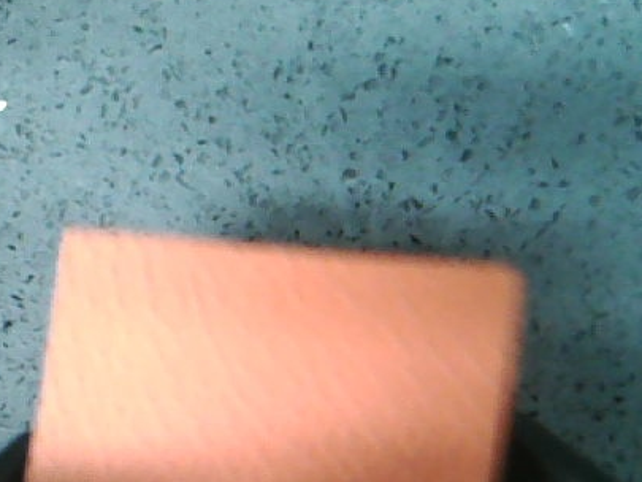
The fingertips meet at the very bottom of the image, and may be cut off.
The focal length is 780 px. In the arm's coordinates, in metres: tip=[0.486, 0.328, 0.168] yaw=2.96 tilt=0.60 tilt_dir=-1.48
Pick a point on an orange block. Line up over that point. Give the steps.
Orange block: pixel (270, 435)
Going straight down, the gripper lands at: (276, 479)
Offset right in the picture ≈ 0.003 m
Offset up in the picture ≈ 0.007 m
Picture right, in the arm's axes = (cos(yaw), sin(yaw)) = (cos(2.96), sin(2.96)) = (-0.984, 0.181)
Picture up, in the arm's axes = (-sin(yaw), cos(yaw)) = (-0.181, -0.984)
Move = offset right × picture right + offset up × picture up = 0.003 × (-0.984, 0.181) + 0.007 × (-0.181, -0.984) = (-0.004, -0.006) m
New position = tip + move = (0.486, 0.328) + (-0.004, -0.006) = (0.482, 0.322) m
Length of the move = √((-0.004)² + (-0.006)²) = 0.007 m
Lined up already (within 0.02 m)? 0.007 < 0.02, so yes
